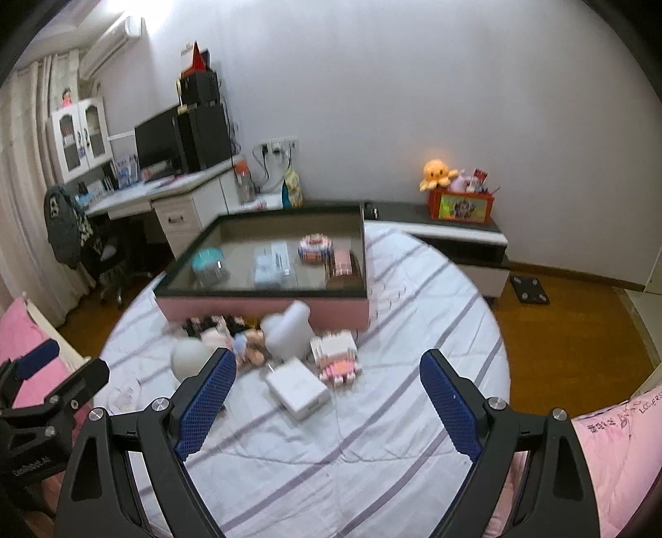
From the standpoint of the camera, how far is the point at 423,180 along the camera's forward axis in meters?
1.26

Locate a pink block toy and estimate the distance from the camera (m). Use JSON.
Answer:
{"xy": [335, 358], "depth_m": 0.235}

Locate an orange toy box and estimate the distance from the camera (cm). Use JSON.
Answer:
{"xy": [461, 206], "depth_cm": 109.5}

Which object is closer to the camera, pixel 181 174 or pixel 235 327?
pixel 235 327

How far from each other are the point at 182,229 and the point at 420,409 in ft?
4.34

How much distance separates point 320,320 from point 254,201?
4.390ft

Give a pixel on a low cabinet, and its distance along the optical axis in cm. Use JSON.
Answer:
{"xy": [455, 240], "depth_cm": 104.8}

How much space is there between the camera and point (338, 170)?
1.34 meters

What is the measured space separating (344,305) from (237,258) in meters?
0.25

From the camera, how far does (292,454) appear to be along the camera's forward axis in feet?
0.59

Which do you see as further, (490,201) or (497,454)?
(490,201)

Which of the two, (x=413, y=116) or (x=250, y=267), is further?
(x=413, y=116)

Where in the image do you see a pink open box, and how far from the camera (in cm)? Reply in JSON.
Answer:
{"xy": [335, 308], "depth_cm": 26.7}

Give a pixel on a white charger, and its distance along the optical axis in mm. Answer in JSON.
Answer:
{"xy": [297, 392], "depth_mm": 210}

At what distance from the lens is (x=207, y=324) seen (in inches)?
10.87

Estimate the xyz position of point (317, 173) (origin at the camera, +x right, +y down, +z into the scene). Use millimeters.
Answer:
(-50, -636, 1379)

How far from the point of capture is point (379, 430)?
0.19 metres

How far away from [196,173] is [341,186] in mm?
820

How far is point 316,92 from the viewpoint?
1.07 meters

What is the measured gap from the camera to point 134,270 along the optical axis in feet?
5.38

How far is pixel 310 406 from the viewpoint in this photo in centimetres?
20.6

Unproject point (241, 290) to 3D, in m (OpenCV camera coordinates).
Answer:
(-0.092, 0.007, 0.269)
